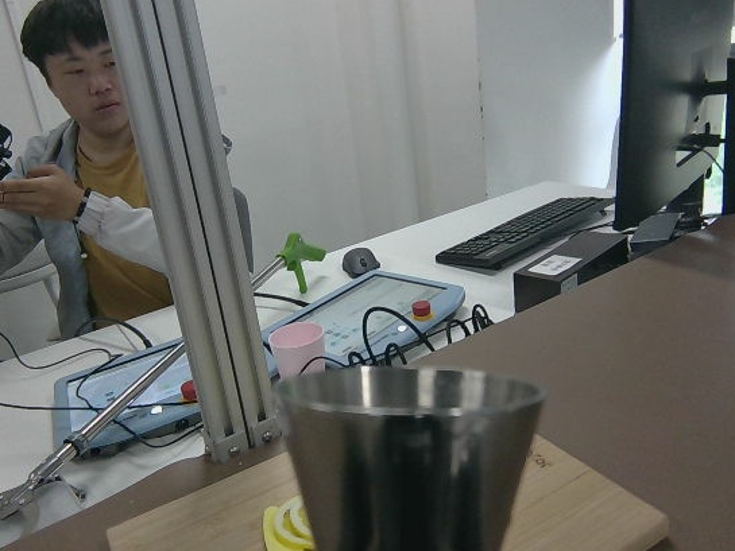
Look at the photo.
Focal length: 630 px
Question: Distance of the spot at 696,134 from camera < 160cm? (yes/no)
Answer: yes

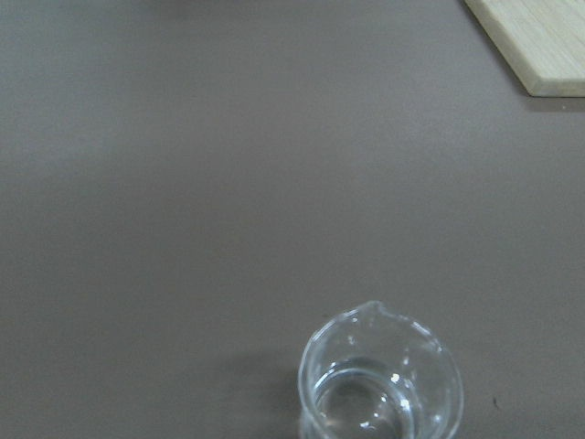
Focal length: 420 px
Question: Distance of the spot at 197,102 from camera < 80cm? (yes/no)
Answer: yes

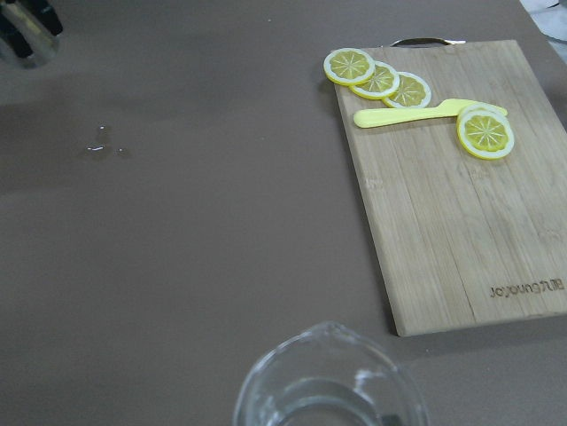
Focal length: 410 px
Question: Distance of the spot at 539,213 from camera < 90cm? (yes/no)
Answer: yes

